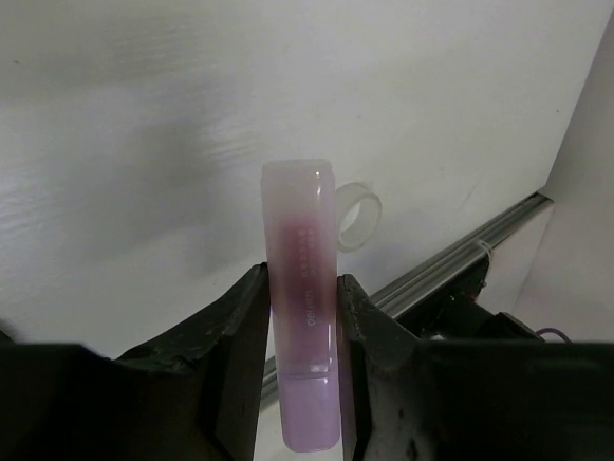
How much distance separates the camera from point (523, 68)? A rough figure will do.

About 16 in from the camera.

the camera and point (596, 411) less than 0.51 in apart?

No

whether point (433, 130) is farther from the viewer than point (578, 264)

No

